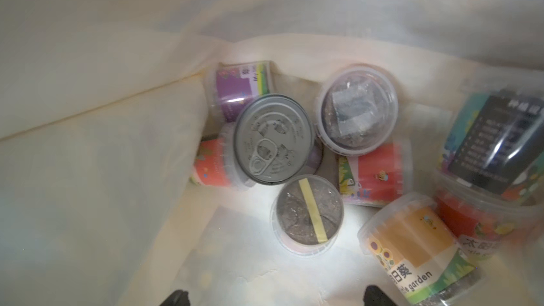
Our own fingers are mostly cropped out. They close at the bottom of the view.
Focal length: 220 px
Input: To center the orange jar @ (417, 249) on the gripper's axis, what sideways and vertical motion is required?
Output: To center the orange jar @ (417, 249) on the tool axis, the gripper moves 101 millimetres right and 26 millimetres down.
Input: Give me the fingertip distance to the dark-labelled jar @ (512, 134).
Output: Estimated at 156 millimetres.
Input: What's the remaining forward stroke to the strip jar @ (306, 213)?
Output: Around 91 millimetres forward.
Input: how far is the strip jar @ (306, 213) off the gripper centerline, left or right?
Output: It comes to 23 millimetres right.
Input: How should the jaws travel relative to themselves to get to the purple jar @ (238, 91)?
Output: 42 millimetres left, 64 millimetres up and 170 millimetres forward.
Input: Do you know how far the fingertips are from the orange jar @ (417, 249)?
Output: The fingertips are 119 millimetres from the orange jar @ (417, 249).
